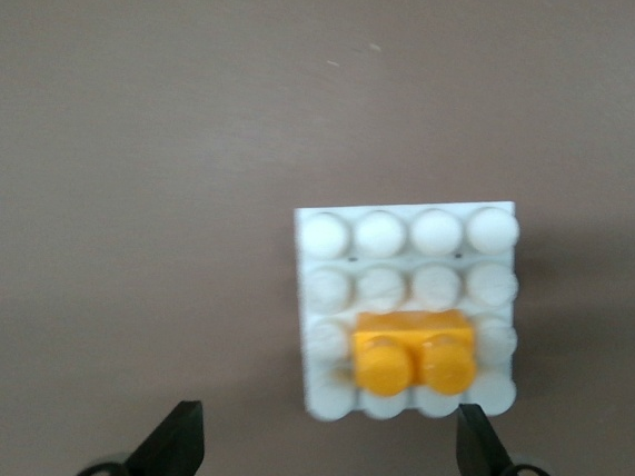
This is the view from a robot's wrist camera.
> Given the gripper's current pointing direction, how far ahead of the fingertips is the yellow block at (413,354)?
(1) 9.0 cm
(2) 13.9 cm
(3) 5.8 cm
3
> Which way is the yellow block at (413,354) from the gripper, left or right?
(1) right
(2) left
1
